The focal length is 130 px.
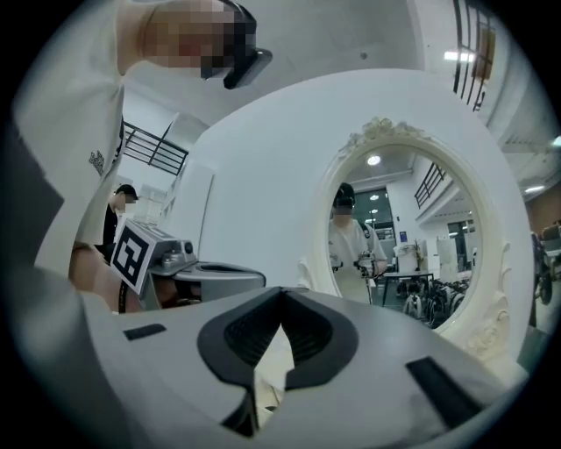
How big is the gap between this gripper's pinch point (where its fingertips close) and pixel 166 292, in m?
0.133

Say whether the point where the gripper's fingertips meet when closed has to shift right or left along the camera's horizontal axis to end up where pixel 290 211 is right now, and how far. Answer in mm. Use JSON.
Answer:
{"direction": "right", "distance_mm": 45}

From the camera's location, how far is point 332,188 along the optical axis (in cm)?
39.6

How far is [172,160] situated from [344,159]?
4111 mm

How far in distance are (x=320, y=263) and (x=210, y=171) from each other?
120.3cm

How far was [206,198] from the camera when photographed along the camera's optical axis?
104.8 centimetres

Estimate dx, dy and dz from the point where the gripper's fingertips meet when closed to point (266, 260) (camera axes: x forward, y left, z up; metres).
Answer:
(0.418, 0.050, -0.111)

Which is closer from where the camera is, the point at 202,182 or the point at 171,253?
the point at 171,253

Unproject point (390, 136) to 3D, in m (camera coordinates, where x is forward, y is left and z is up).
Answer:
(0.298, -0.339, 0.261)

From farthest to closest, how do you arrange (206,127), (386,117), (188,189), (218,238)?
(206,127)
(188,189)
(218,238)
(386,117)

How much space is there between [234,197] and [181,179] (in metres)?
0.544

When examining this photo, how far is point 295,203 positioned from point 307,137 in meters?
0.328

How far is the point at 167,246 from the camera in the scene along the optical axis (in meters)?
0.139

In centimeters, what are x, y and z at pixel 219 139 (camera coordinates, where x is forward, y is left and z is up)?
(135.5, 72.9, 96.2)

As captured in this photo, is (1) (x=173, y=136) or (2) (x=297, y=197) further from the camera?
(1) (x=173, y=136)

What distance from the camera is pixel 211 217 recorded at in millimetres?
922

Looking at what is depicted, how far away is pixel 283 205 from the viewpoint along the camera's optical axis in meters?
0.538

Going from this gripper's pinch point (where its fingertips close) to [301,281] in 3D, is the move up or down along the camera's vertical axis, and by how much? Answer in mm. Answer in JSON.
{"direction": "down", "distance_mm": 128}

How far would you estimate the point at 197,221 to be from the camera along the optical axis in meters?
0.969

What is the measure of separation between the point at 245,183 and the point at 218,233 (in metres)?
0.362

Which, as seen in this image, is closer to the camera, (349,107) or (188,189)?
(349,107)

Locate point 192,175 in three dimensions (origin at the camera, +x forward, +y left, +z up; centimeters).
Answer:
(94.8, 73.1, 37.1)

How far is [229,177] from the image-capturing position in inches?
35.51

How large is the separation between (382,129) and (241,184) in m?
0.729

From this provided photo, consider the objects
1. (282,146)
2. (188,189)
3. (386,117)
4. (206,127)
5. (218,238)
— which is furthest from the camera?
(206,127)

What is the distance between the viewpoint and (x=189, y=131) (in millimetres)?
3391

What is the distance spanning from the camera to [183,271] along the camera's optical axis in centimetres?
12.7
